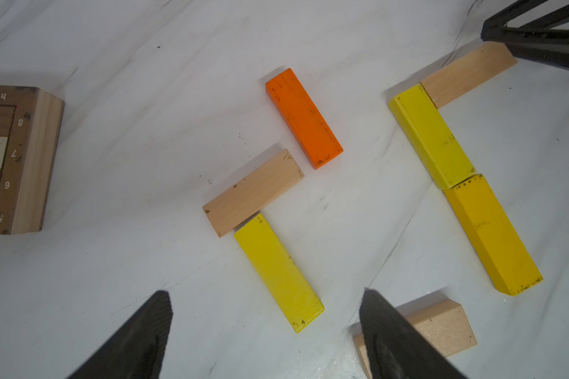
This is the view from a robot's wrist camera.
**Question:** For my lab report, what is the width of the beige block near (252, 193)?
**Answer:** 1.1 inches.

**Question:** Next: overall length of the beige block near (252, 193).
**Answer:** 3.4 inches.

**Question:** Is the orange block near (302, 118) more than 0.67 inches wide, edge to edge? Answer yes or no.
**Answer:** Yes.

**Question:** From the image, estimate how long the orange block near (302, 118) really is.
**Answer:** 3.5 inches.

